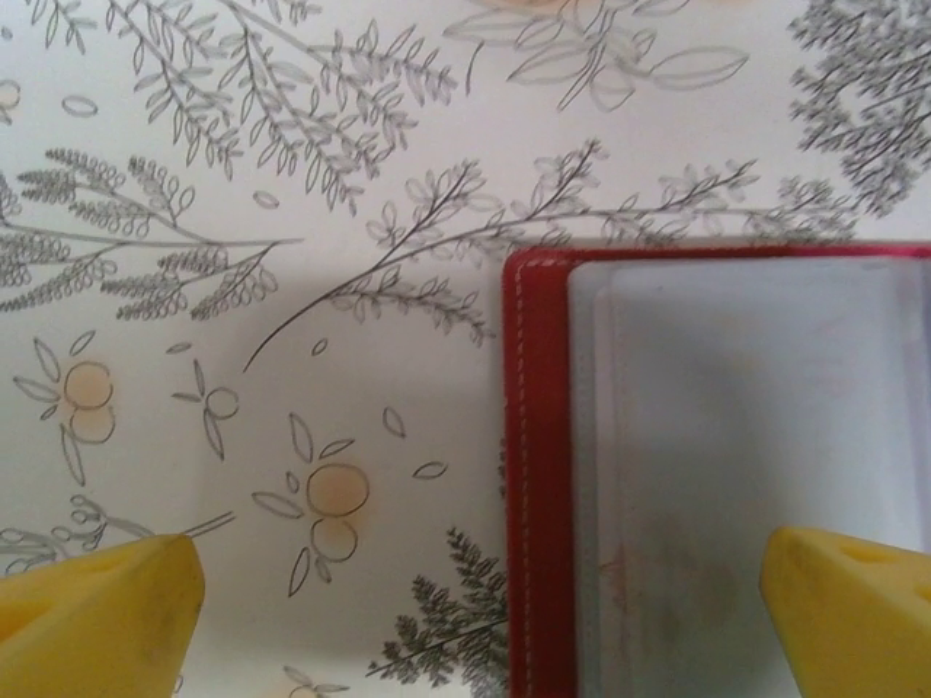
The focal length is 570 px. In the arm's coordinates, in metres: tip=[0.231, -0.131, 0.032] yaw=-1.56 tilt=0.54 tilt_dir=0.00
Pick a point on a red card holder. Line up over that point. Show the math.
Red card holder: pixel (538, 422)
Spot straight below the gripper: (480, 528)
Gap right in the image ≈ 0.012 m
Gap up in the image ≈ 0.022 m
Image right, in the arm's axes = (cos(yaw), sin(yaw)) = (cos(-1.56), sin(-1.56)) = (0.011, -1.000)
Image up, in the arm's axes = (-sin(yaw), cos(yaw)) = (1.000, 0.011)
Move = gap right × image right + gap up × image up = 0.012 × (0.011, -1.000) + 0.022 × (1.000, 0.011) = (0.022, -0.012) m
New position = tip + move = (0.231, -0.131) + (0.022, -0.012) = (0.253, -0.143) m
Distance to move = √(0.022² + (-0.012)²) = 0.025 m
Lined up before the move (within 0.02 m)? 0.025 ≥ 0.02, so no
